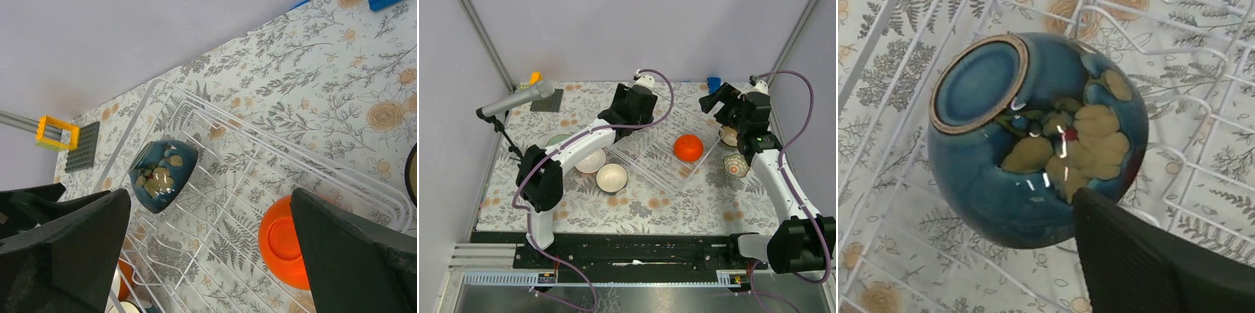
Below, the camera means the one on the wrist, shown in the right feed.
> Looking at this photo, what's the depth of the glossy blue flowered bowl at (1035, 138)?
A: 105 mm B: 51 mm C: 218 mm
C
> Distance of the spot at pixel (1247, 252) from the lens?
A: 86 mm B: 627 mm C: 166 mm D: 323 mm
D
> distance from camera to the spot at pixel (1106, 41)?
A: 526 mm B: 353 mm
B
